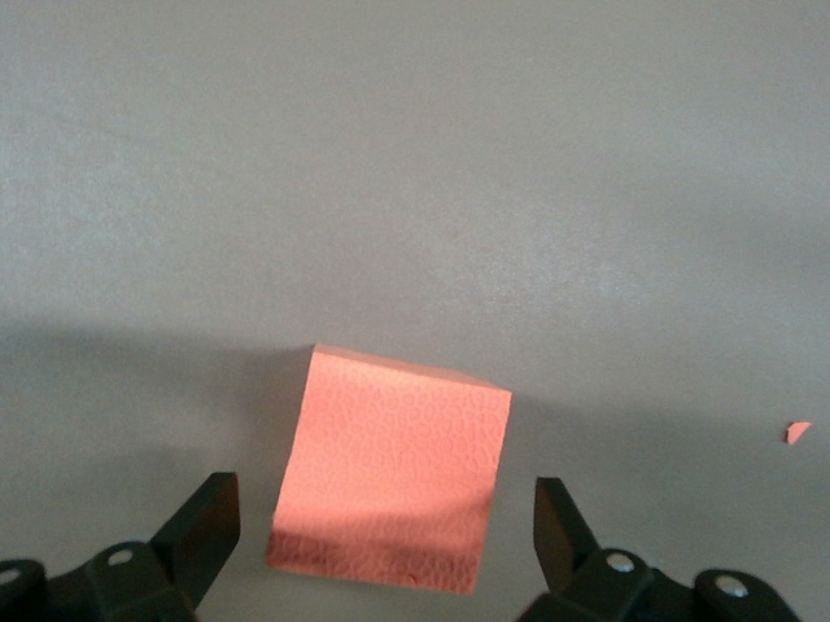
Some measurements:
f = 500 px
1. How distant is the orange block @ (391,480) from the gripper fingertips?
It measures 3.7 cm.
